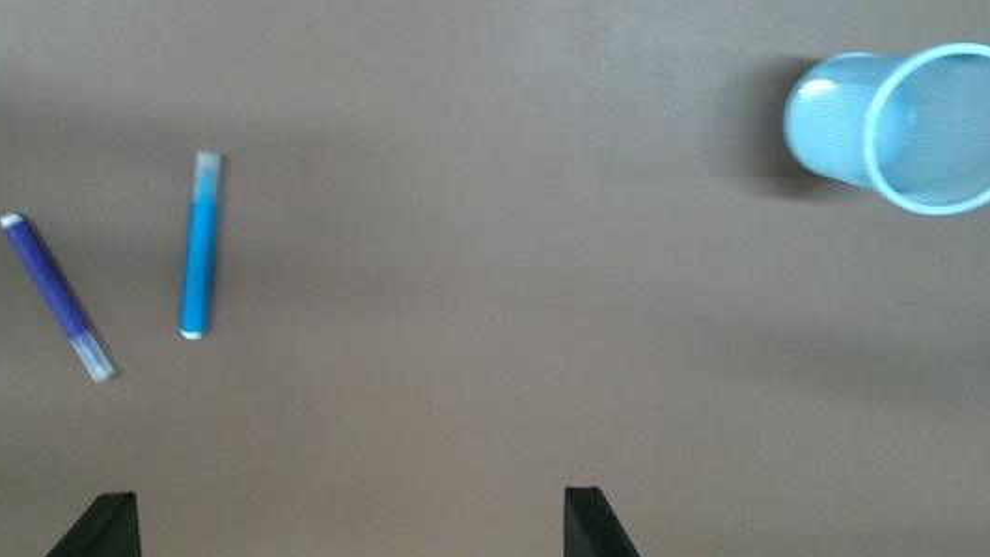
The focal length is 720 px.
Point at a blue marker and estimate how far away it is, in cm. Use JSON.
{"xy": [202, 222], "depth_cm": 49.3}
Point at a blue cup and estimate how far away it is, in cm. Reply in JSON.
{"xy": [893, 125], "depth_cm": 46.2}
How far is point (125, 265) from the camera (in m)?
0.51
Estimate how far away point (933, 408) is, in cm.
50.7
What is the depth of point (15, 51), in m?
0.48
